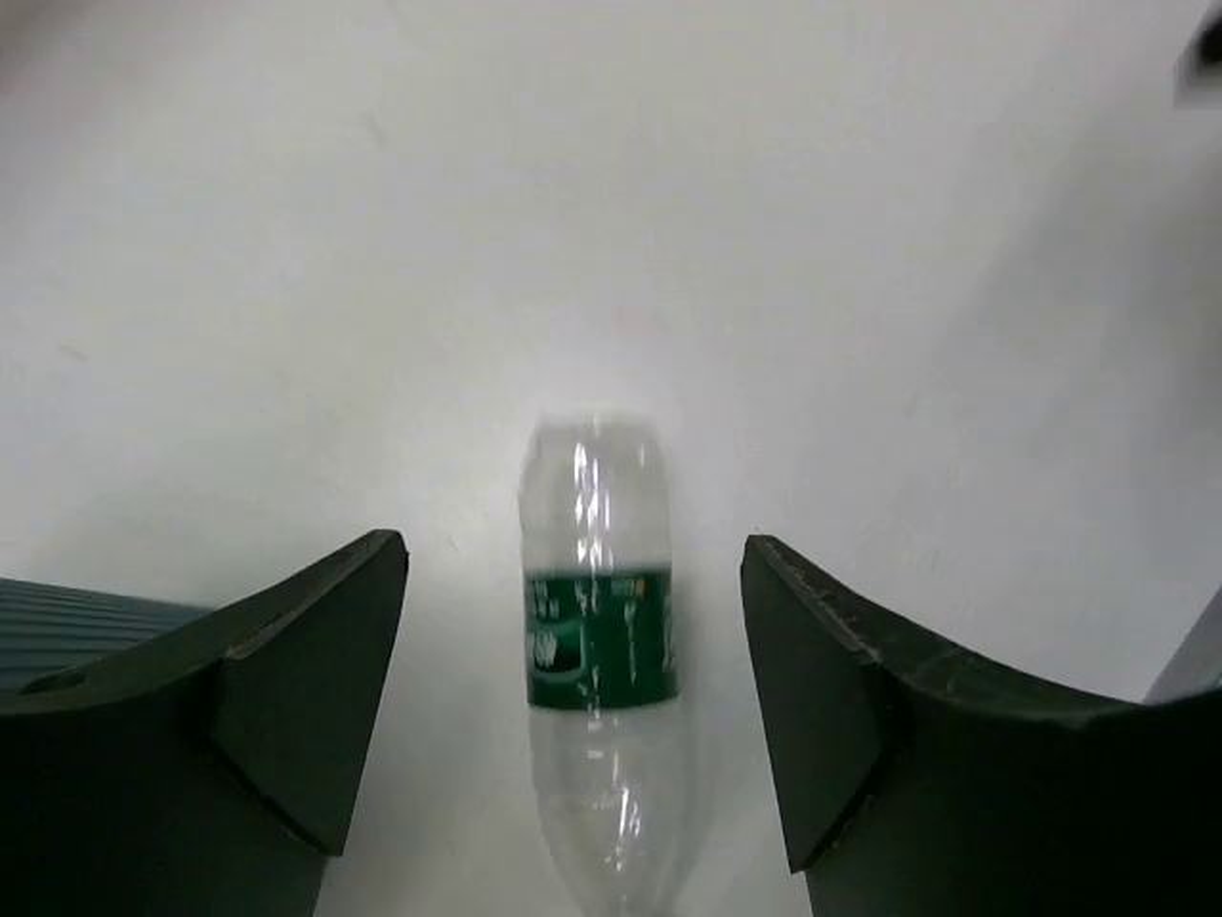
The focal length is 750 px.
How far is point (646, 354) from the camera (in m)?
0.371
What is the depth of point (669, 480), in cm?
35.9
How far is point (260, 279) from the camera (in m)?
0.395
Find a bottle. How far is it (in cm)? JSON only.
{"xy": [621, 520], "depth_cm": 35.8}
